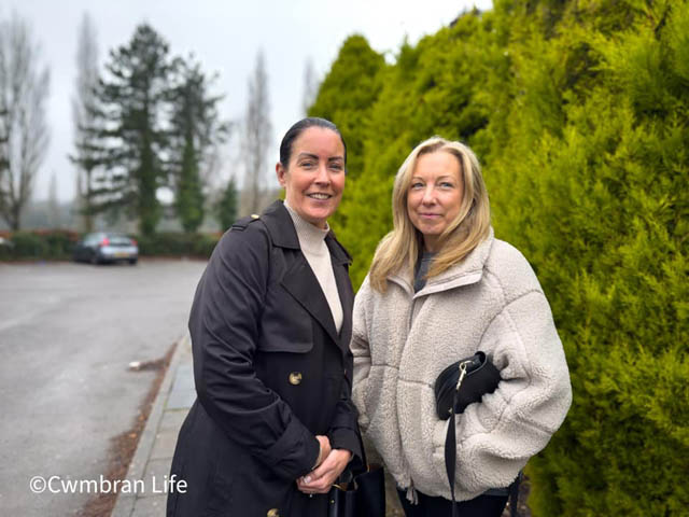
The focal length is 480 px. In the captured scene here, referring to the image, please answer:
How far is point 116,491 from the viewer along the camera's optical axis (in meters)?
3.62

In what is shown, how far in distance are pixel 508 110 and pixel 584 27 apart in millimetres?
1062

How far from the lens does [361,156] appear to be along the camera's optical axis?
608cm

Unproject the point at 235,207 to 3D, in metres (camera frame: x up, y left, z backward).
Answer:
(3.91, 8.36, -36.56)

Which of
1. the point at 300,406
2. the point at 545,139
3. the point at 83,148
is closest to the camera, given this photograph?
the point at 300,406

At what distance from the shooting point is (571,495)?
2.12 m

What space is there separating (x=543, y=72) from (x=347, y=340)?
1819 mm

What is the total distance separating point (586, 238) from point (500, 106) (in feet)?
6.48

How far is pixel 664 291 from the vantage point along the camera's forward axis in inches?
70.4

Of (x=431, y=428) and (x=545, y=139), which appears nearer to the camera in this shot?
(x=431, y=428)

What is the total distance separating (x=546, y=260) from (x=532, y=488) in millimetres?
1205

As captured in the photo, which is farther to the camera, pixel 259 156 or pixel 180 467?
pixel 259 156

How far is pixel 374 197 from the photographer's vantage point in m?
4.60

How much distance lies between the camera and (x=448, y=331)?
68.8 inches

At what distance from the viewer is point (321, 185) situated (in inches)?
68.6

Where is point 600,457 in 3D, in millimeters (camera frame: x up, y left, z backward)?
(-838, -1079, -2016)

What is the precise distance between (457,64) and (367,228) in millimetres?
1720

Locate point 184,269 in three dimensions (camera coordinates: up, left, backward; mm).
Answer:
(-552, 7807, -23328)

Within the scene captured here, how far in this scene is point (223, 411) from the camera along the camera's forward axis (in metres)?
1.48

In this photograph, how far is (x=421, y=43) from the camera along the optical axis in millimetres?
5125

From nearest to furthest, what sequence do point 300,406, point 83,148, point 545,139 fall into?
point 300,406, point 545,139, point 83,148

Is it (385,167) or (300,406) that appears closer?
(300,406)

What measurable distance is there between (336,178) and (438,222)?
17.5 inches
